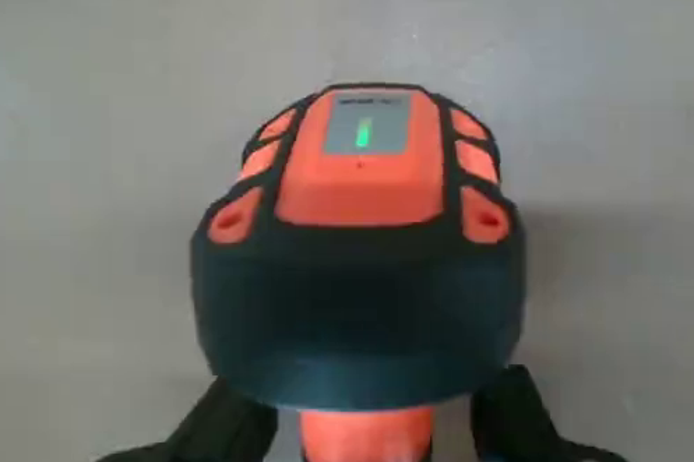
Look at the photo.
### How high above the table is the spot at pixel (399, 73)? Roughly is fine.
Its height is 0 cm.

